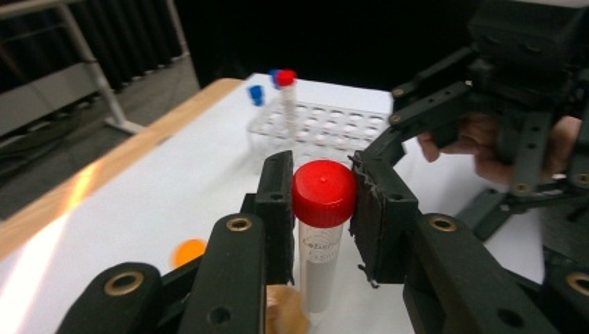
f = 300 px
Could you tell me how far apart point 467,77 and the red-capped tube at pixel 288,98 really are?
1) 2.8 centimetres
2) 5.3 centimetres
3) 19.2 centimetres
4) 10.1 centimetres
3
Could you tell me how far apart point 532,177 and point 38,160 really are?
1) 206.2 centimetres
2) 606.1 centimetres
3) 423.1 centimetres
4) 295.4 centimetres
1
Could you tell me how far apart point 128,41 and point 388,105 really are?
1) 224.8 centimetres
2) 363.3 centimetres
1
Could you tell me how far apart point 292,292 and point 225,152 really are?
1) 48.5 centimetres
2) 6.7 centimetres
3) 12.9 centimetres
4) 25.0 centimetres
4
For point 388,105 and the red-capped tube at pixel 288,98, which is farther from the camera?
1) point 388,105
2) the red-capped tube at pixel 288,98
1
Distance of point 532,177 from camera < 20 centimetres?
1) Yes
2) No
1
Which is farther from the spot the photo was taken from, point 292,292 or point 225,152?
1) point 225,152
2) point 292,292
1
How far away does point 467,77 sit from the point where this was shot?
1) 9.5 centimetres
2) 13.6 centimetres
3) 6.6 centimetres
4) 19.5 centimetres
4
